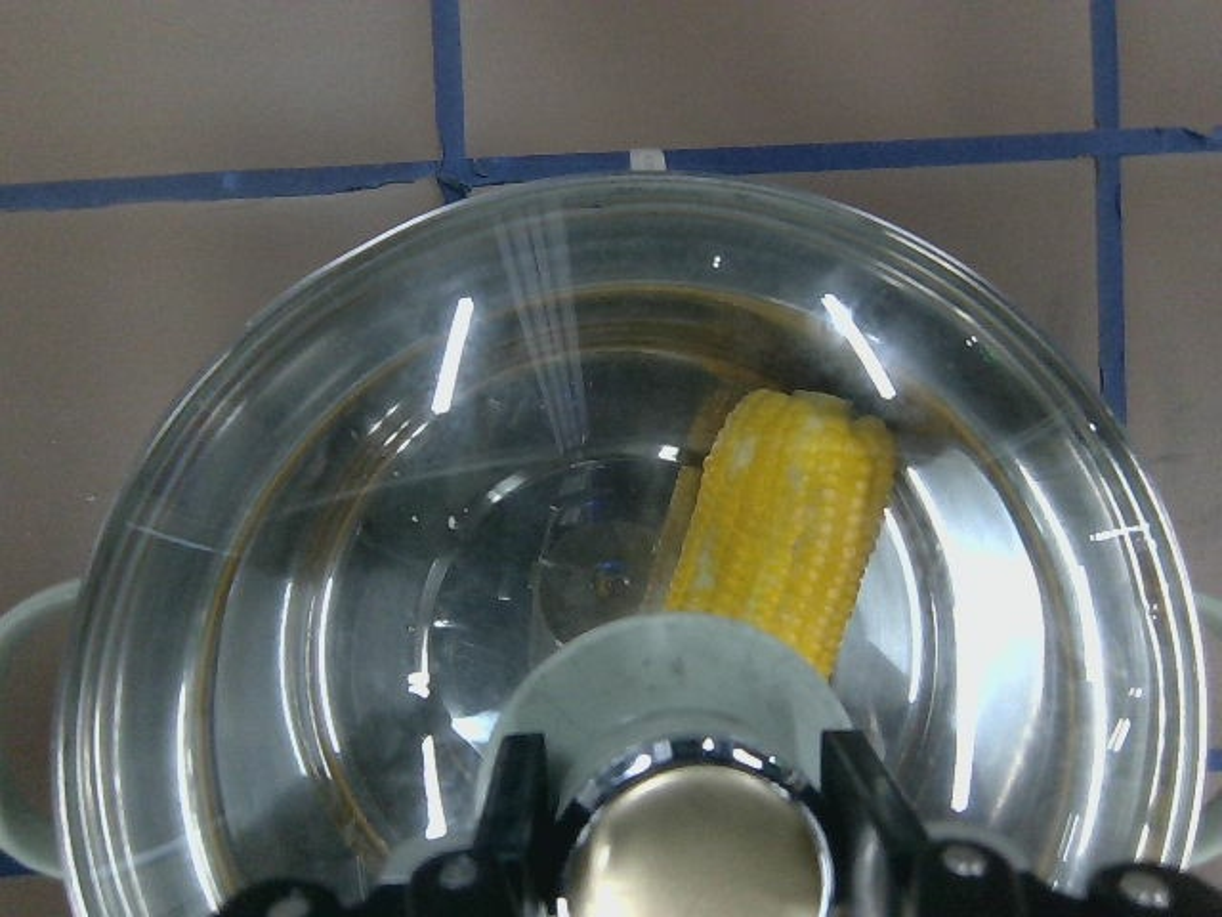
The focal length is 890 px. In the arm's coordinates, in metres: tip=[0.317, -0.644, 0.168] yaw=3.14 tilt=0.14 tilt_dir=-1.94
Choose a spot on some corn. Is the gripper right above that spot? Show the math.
Corn: at (795, 486)
Where the gripper would land: (680, 778)
Gap right in the image: about 0.040 m
Gap up in the image: about 0.051 m
Image right, in the arm's axes = (cos(yaw), sin(yaw)) = (cos(3.14), sin(3.14)) = (-1.000, 0.002)
Image up, in the arm's axes = (-sin(yaw), cos(yaw)) = (-0.002, -1.000)
Move = gap right * image right + gap up * image up = 0.040 * (-1.000, 0.002) + 0.051 * (-0.002, -1.000) = (-0.040, -0.051) m
Goal = tip + move = (0.317, -0.644) + (-0.040, -0.051) = (0.277, -0.695) m
Distance to move = sqrt((-0.040)^2 + (-0.051)^2) = 0.065 m
Lined up (within 0.02 m)? 0.065 >= 0.02, so no
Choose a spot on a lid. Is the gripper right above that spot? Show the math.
Lid: at (409, 488)
Where the gripper would land: (680, 778)
Gap right in the image: about -0.067 m
Gap up in the image: about 0.053 m
Image right, in the arm's axes = (cos(yaw), sin(yaw)) = (cos(3.14), sin(3.14)) = (-1.000, 0.002)
Image up, in the arm's axes = (-sin(yaw), cos(yaw)) = (-0.002, -1.000)
Move = gap right * image right + gap up * image up = -0.067 * (-1.000, 0.002) + 0.053 * (-0.002, -1.000) = (0.067, -0.053) m
Goal = tip + move = (0.317, -0.644) + (0.067, -0.053) = (0.384, -0.697) m
Distance to move = sqrt(0.067^2 + (-0.053)^2) = 0.085 m
Lined up (within 0.02 m)? 0.085 >= 0.02, so no
